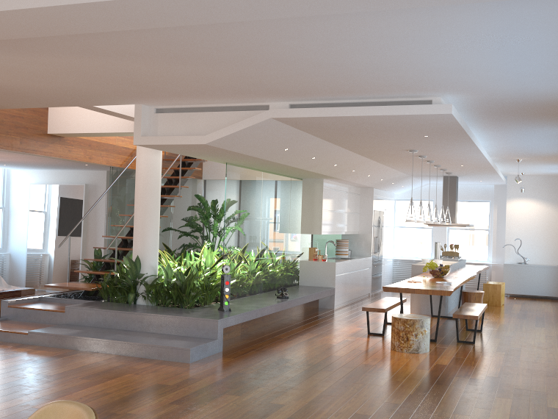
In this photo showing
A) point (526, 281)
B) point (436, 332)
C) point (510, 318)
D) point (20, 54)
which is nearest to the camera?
point (20, 54)

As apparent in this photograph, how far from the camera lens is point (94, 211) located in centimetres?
1268

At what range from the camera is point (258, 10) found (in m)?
3.56

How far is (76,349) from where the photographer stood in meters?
7.28

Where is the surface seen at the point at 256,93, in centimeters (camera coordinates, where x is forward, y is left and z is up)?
(629, 21, 111)

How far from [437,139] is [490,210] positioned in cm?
822

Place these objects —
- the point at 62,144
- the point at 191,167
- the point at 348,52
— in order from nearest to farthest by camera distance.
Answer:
1. the point at 348,52
2. the point at 62,144
3. the point at 191,167

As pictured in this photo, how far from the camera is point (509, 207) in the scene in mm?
14519

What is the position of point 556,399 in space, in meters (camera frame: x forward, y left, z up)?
(5.60, -2.44, -1.67)

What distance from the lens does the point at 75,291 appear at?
9.67 metres

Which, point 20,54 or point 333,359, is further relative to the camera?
point 333,359

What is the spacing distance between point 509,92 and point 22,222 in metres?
10.6

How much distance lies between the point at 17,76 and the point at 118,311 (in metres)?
3.04

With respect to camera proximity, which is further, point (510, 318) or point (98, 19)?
point (510, 318)

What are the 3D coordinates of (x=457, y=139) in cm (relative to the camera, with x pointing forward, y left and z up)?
(757, -210, 83)

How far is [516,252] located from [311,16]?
11712 mm

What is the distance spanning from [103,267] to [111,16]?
250 inches

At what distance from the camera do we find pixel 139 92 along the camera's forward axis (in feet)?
21.4

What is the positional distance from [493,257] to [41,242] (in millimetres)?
9903

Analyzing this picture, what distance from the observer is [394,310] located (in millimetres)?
11293

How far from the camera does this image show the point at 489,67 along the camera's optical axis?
4.88 meters

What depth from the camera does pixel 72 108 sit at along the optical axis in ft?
29.2

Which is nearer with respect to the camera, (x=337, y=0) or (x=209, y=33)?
(x=337, y=0)
